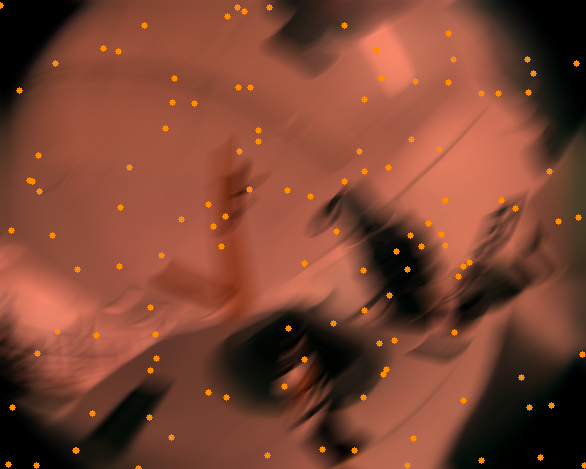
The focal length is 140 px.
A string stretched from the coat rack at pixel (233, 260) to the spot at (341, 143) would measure 2.83 metres.
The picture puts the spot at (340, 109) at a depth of 1.67 metres.
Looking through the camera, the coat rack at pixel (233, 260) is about 0.18 metres away.
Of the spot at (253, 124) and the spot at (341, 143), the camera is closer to the spot at (253, 124).
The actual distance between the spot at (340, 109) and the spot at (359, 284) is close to 4.29 metres.
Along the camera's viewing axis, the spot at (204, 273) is 3.82 metres out.
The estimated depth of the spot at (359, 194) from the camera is 0.14 metres.
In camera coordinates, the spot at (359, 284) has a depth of 3.83 metres.
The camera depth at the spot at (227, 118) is 1.43 metres.
